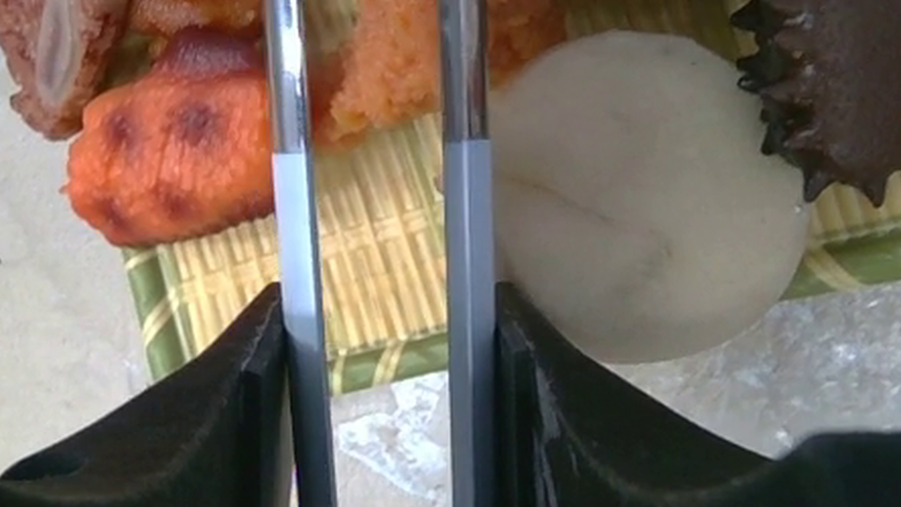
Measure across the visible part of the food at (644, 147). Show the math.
Actual size ≈ 5.5 cm
Endpoints: (634, 32), (663, 358)
Size in pixels = √((663 − 634)² + (358 − 32)²) = 327 px
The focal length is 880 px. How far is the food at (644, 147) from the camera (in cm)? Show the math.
Distance from the camera = focal length × actual size / size in pixels = 880 × 5.5 / 327 = 14.8 cm
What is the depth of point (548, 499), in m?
0.076
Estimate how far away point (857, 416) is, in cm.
18.3
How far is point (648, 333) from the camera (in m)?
0.145
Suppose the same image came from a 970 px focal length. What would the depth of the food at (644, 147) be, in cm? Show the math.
Distance from the camera = focal length × actual size / size in pixels = 970 × 5.5 / 327 = 16.3 cm
